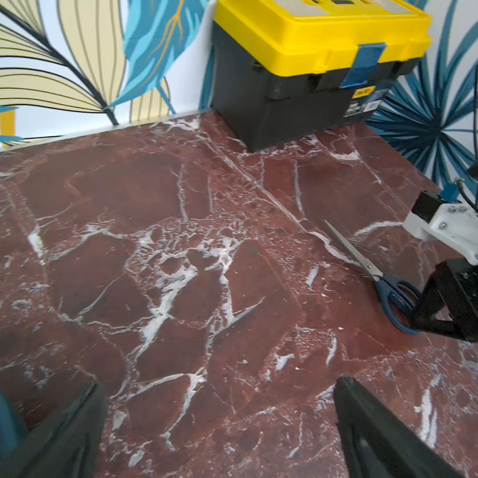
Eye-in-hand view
Q: Compute the distance between the fingertips and the long scissors at pixel (393, 289).
(A) 33.3cm (B) 17.7cm
A: A
Q: What's the horizontal offset of the yellow-lidded black toolbox at pixel (314, 58) from the tool tip in this view?
(A) 12.5cm left (B) 12.5cm right
A: B
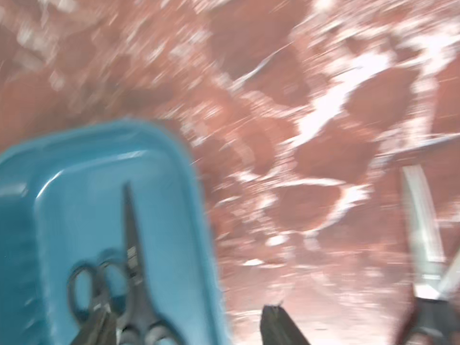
Q: Compute the distance between the fingertips and the long black scissors at pixel (145, 328).
(A) 20.0cm (B) 11.3cm (C) 6.4cm (D) 35.4cm
A: A
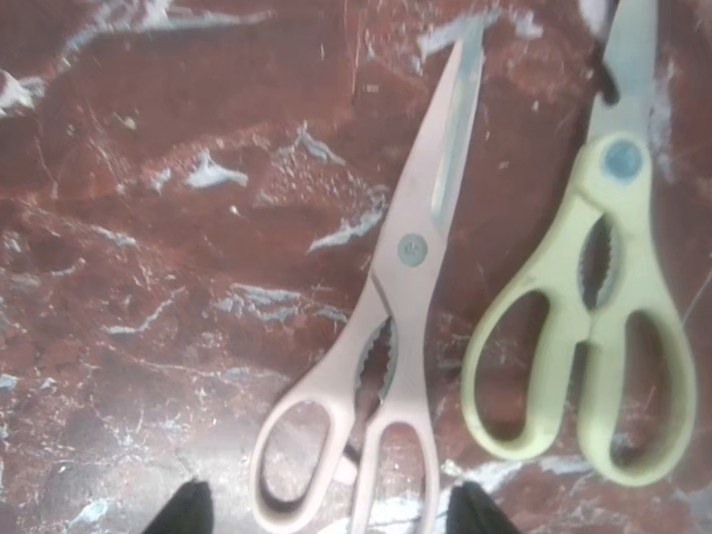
Q: Compute the distance between the fingertips and the scissors at pixel (610, 185).
(A) 1.8cm (B) 7.2cm (C) 3.6cm (D) 14.5cm
A: D
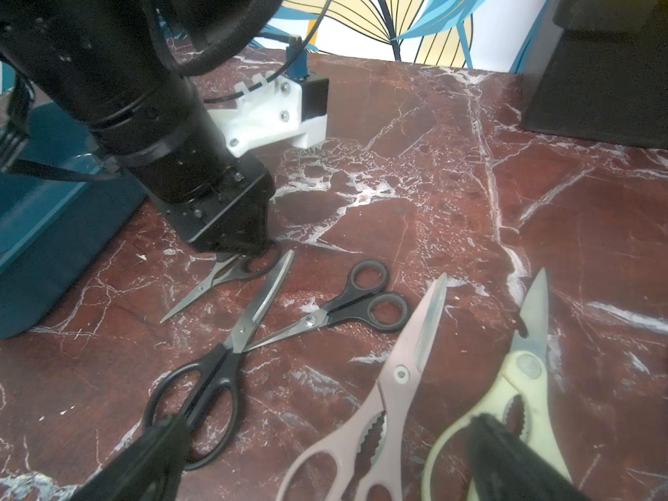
Q: Compute the distance between the fingertips and the long scissors at pixel (219, 365).
(A) 42.3cm (B) 15.4cm (C) 25.5cm (D) 70.3cm
A: B
